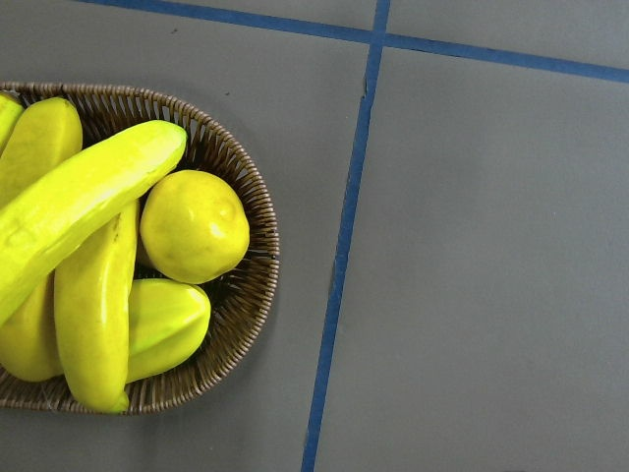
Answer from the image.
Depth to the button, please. I can't find the button in this picture.
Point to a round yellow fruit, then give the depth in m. [191, 224], 0.285 m
